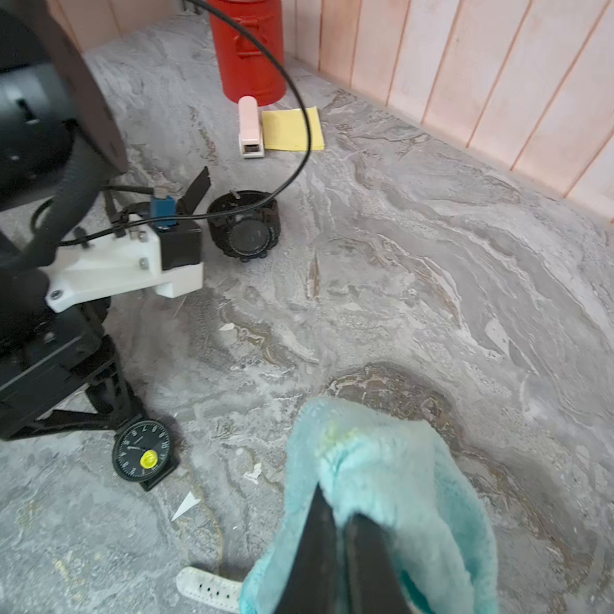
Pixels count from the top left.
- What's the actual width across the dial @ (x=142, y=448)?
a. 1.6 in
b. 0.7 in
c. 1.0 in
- a
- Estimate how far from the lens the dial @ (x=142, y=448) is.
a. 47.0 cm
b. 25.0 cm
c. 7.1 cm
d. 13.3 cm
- b
